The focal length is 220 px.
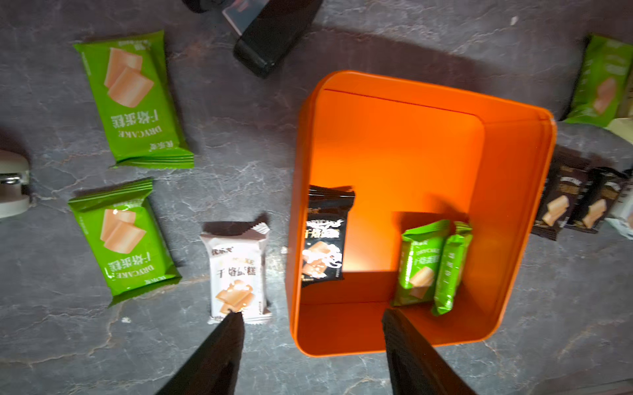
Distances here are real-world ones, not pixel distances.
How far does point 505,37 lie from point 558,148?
13.3 centimetres

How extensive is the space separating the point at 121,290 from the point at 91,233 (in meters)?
0.046

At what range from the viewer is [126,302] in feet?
0.609

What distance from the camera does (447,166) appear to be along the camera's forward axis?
0.709 feet

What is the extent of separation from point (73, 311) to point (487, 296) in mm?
353

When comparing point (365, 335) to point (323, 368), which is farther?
point (323, 368)

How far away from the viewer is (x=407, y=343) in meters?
0.073

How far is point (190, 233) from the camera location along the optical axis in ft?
0.606

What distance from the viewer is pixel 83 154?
159mm

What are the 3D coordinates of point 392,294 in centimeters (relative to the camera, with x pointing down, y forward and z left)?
(9.6, 23.3, -8.1)

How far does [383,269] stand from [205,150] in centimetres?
19.3

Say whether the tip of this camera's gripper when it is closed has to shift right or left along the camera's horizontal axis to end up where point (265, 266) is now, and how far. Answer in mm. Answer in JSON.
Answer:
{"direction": "left", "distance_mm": 45}

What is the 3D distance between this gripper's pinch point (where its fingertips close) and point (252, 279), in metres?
0.107

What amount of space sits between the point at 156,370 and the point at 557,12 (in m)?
0.485

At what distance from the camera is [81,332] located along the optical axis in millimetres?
183

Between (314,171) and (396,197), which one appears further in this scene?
(396,197)

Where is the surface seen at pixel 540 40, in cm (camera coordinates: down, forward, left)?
(-13.8, 21.0, -21.4)

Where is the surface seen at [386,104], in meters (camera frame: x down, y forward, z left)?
(-0.074, 0.192, -0.062)

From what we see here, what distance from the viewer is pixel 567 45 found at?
0.711ft

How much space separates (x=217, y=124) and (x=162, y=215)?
8.2cm

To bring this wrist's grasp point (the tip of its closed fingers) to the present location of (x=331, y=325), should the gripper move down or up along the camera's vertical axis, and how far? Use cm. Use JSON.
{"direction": "down", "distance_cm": 5.3}

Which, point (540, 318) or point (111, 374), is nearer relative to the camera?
point (111, 374)

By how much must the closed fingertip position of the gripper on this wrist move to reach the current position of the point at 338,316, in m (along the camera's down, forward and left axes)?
(0.053, 0.109, -0.022)

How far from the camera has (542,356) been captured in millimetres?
313

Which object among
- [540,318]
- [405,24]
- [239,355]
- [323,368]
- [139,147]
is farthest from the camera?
[540,318]

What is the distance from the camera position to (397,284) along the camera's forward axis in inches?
8.69

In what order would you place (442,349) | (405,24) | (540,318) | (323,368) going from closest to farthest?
(405,24)
(323,368)
(442,349)
(540,318)
